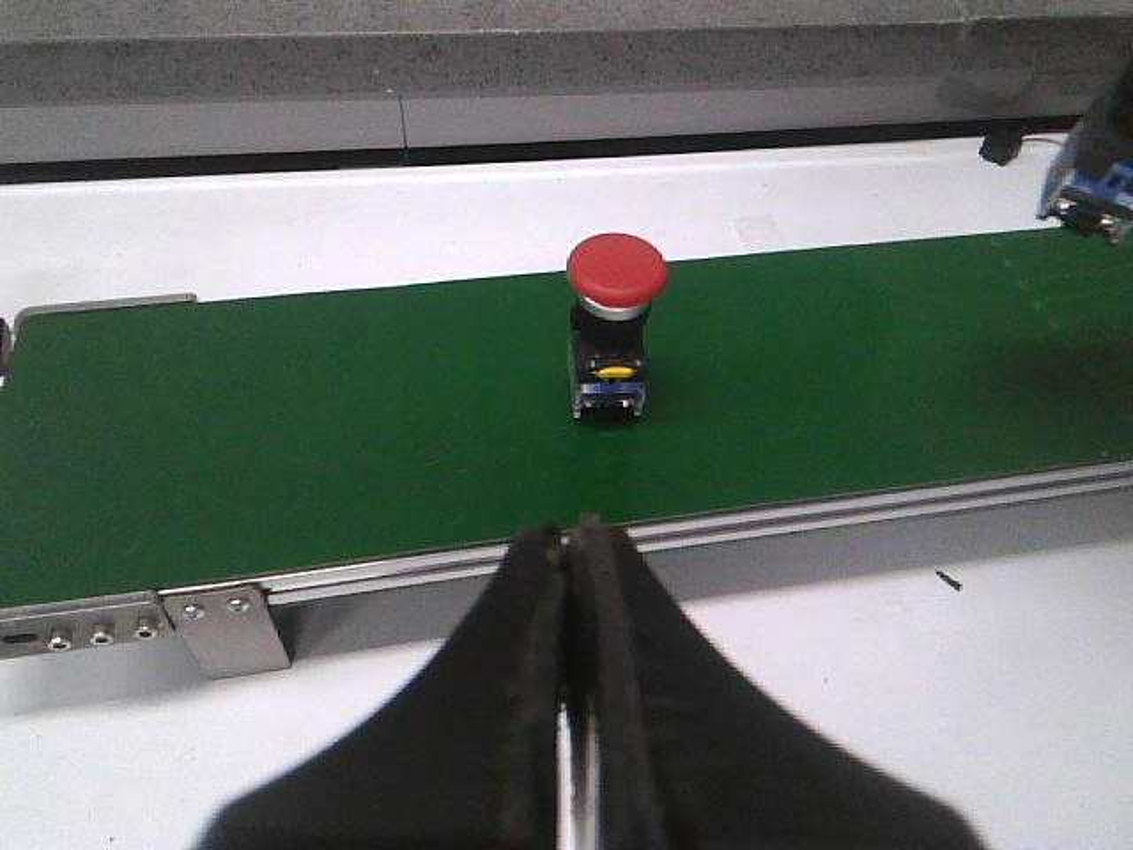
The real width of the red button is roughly 3.7 cm.
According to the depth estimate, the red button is 31.9 cm from the camera.
